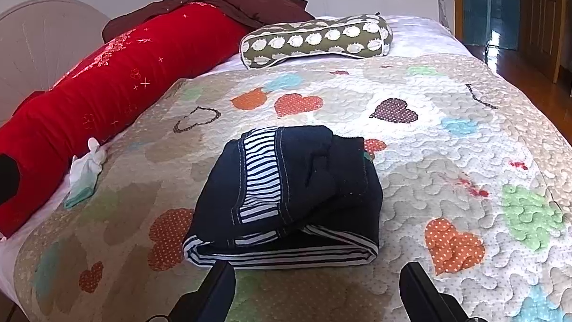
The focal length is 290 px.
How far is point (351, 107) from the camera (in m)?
0.47
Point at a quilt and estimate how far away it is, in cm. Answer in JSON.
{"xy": [489, 165], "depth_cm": 30.1}
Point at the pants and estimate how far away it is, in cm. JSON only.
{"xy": [287, 201], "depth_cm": 24.9}
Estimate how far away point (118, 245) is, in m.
0.29
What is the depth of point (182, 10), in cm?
72.7
